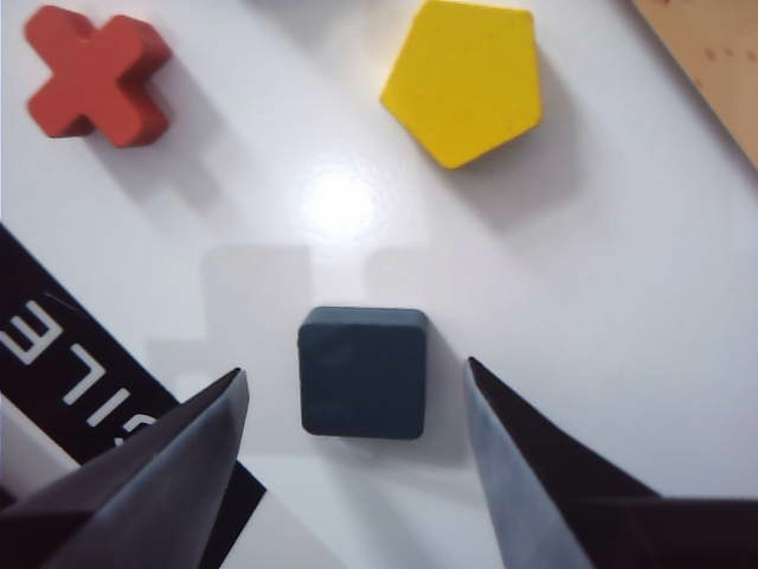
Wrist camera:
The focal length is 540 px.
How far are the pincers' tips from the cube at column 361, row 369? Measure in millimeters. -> Around 4 millimeters
